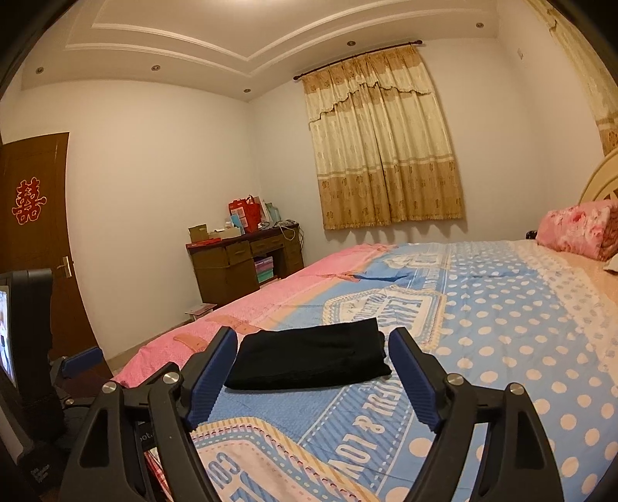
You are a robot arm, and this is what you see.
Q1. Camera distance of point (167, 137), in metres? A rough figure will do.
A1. around 1.95 metres

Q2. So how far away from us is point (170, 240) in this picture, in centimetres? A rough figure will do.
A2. around 207 centimetres

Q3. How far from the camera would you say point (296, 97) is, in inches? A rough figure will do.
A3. around 97 inches

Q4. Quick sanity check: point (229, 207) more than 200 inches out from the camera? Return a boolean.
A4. false

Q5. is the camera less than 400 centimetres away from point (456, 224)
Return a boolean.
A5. true

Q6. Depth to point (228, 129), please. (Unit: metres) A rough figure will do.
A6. around 2.61 metres

